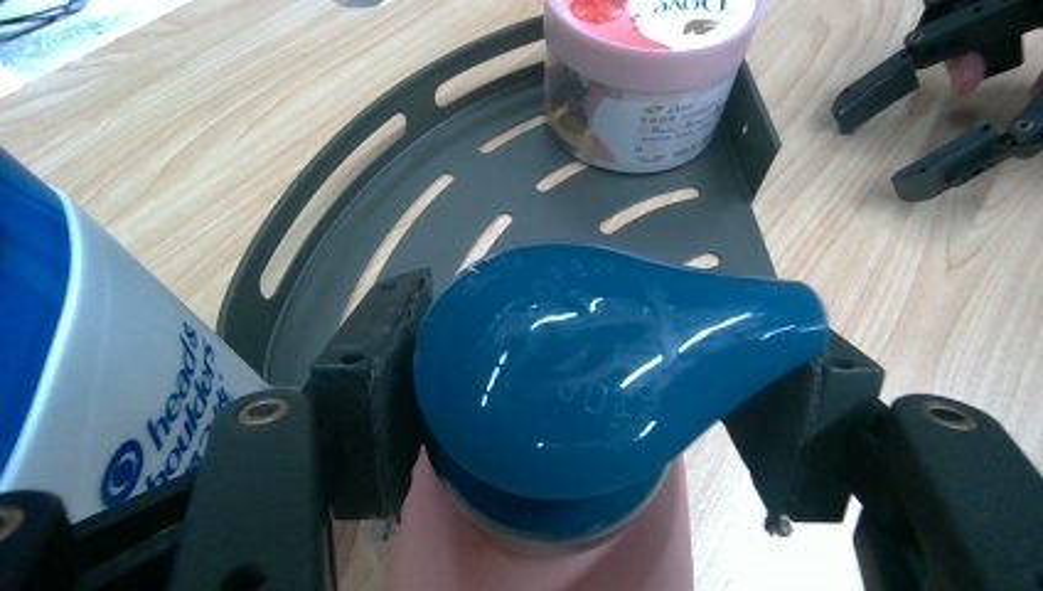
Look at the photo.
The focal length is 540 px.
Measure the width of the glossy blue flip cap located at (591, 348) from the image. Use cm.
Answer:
4.7 cm
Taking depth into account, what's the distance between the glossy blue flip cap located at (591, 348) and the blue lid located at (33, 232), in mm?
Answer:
75 mm
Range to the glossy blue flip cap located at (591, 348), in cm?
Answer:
7.5 cm
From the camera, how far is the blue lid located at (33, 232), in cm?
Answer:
6.8 cm
